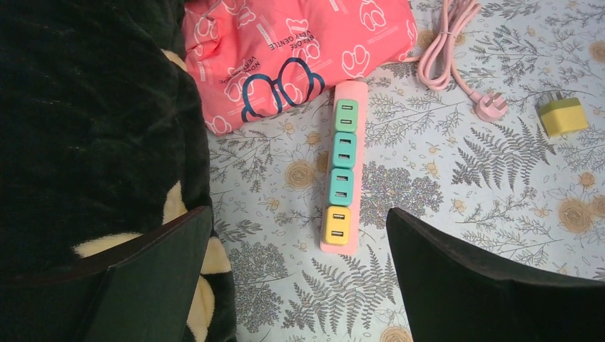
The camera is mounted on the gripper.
If the gripper's lateral error is its position minus the pink power strip's, with leftward positive in the camera view, is that error positive or negative?
Positive

For the yellow plug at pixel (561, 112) to switch to the other side of the gripper, must it move right or left in the camera's view?
Left

After a horizontal mirror of the image, is the yellow plug found to the left or right of the pink power strip?
Left

